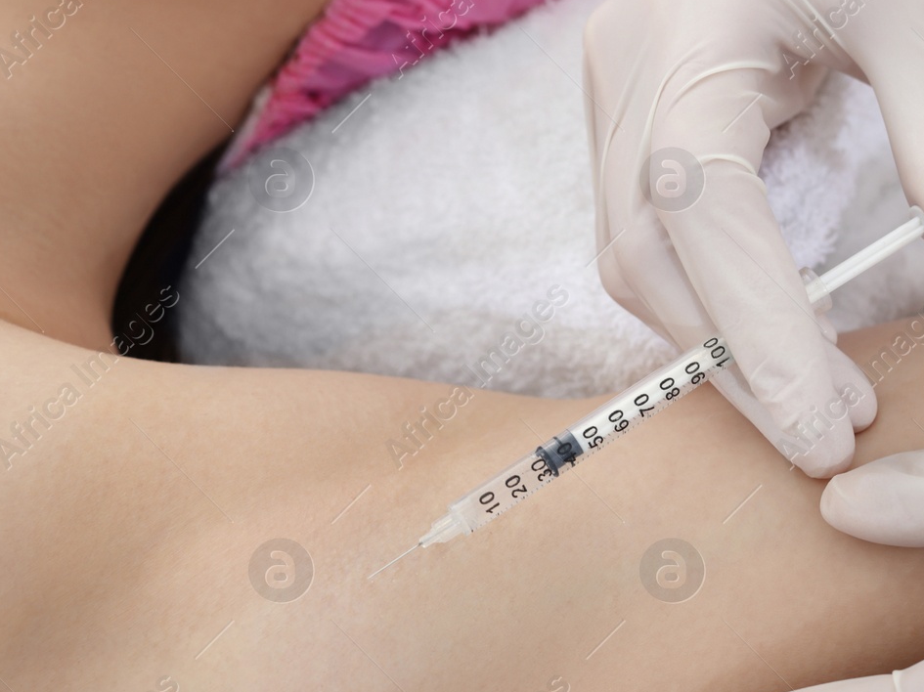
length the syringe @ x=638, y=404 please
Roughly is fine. I make the syringe @ x=638, y=404 about 140 mm.
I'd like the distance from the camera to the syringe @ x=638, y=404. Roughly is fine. Roughly 256 mm.
